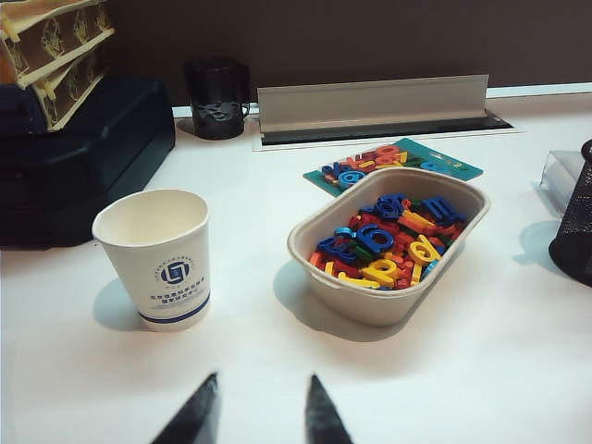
Point (215, 218) nearer to the lens than point (423, 92)? Write 1 for yes and 0 for no.
Answer: 1
What distance is there between point (452, 198) and point (186, 180)?
Answer: Approximately 12 inches
Which lies at a shorter distance from the camera: point (137, 385) or point (186, 180)?
Answer: Point (137, 385)
Distance of point (145, 189) from the lens?
Answer: Approximately 19 inches
Which sits in front relative to the camera, point (92, 85) or point (452, 198)?
Answer: Point (452, 198)
